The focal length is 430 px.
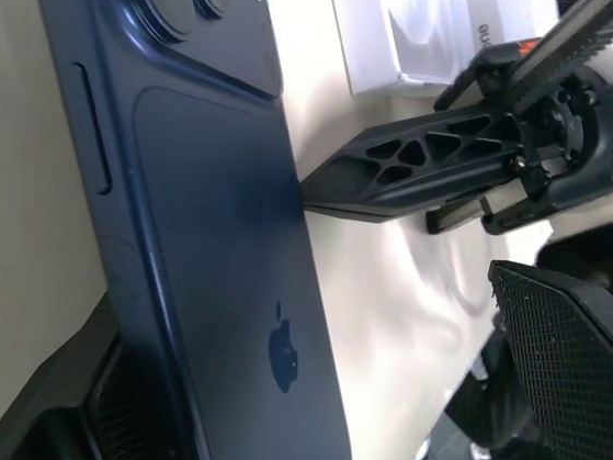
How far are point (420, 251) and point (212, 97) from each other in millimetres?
143

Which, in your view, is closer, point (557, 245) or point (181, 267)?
point (181, 267)

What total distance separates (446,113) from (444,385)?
0.137m

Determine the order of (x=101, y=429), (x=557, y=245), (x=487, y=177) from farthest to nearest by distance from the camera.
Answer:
(x=557, y=245) → (x=487, y=177) → (x=101, y=429)

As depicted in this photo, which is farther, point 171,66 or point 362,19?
point 362,19

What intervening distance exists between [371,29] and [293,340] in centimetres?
11.7

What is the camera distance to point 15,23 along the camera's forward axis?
79 millimetres

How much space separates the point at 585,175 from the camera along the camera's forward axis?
0.447ft

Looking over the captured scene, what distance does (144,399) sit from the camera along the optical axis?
0.060 m

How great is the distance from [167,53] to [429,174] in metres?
0.080

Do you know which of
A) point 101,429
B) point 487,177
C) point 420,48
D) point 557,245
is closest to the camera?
point 101,429

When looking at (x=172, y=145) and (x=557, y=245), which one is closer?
(x=172, y=145)

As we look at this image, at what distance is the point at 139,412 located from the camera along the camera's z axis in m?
0.060

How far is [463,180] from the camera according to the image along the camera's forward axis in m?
0.130

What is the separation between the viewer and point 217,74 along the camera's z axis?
3.43 inches

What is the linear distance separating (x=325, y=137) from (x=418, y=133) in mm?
33

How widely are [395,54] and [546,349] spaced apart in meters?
0.118

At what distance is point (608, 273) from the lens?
15.2 centimetres

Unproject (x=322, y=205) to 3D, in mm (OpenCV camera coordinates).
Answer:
(5, -7, 126)

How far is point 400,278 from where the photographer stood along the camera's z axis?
18.6 cm

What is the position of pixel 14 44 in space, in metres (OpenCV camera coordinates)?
(-0.054, -0.034, 0.079)

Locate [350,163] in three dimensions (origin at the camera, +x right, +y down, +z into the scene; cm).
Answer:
(1.3, -2.0, 12.8)

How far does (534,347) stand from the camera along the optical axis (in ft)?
0.267
